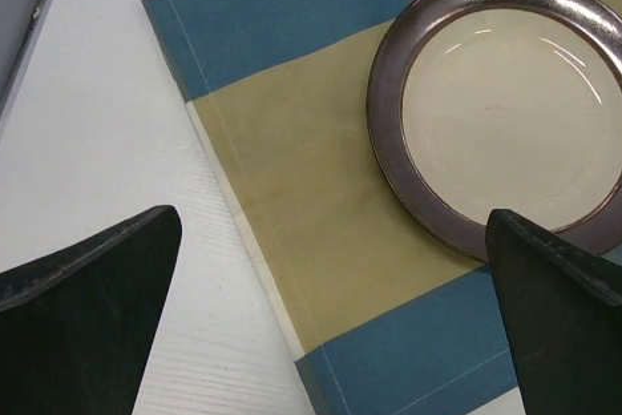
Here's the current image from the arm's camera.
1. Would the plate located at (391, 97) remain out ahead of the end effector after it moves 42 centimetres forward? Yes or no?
No
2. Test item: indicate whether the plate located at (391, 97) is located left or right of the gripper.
right
